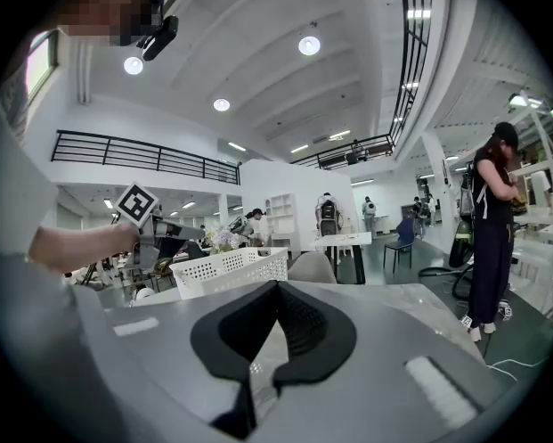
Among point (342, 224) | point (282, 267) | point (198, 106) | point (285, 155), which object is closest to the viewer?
point (282, 267)

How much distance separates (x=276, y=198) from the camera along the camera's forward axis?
13.671 ft

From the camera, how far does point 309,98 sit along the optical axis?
4.288 m

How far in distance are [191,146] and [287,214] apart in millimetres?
4073

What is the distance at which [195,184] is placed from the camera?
382.4 cm

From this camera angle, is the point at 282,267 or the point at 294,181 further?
the point at 294,181

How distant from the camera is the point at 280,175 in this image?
13.585 feet

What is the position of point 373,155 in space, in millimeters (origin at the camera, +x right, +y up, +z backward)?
(3674, 2463, -4074)

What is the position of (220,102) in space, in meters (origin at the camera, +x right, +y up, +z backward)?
(-1.767, 3.679, -3.122)

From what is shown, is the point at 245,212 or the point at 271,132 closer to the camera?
the point at 245,212

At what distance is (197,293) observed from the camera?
0.848 ft

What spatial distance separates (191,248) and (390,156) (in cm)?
585.6

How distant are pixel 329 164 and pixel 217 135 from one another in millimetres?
4752

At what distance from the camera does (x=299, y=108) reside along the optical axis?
15.857 feet

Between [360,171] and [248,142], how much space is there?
520.3cm

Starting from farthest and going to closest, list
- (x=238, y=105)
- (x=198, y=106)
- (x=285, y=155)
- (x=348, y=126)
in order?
(x=285, y=155), (x=348, y=126), (x=238, y=105), (x=198, y=106)

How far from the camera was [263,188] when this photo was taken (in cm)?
452.9

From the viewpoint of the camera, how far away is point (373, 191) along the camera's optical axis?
464.9 centimetres

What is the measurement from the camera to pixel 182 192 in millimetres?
3781

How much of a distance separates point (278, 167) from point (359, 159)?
3215 mm

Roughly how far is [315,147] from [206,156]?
247.78 inches

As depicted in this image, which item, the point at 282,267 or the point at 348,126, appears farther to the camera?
the point at 348,126

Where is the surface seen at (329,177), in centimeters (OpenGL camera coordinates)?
(143.8, 116.9, -335.6)
